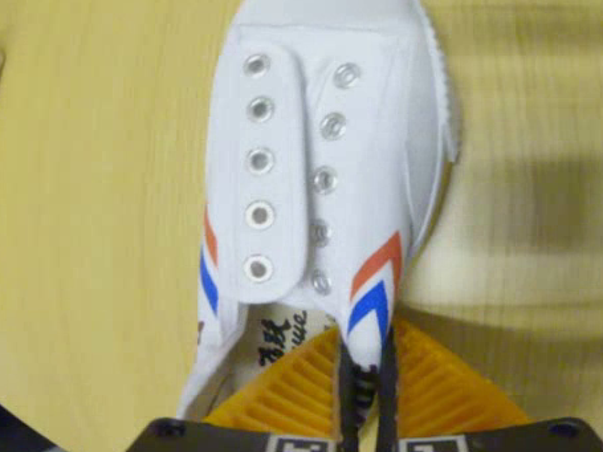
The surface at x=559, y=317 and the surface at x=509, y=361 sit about 1.1 inches from each other.
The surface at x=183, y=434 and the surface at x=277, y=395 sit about 1.3 inches from each other.
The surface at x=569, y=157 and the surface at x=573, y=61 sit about 1.8 inches from each other.
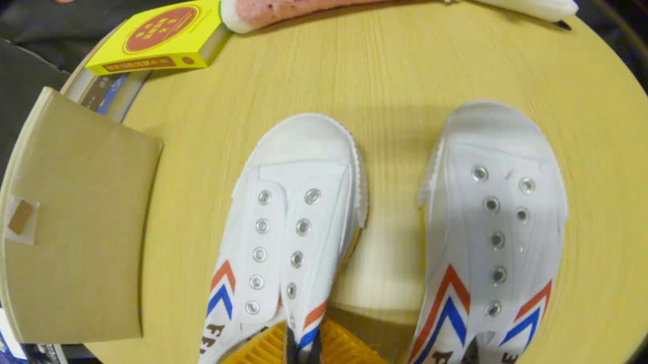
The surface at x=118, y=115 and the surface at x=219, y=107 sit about 9.6 inches from each other.
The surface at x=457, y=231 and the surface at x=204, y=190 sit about 8.1 inches from each other.
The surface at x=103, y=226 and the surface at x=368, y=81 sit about 11.4 inches from each other.
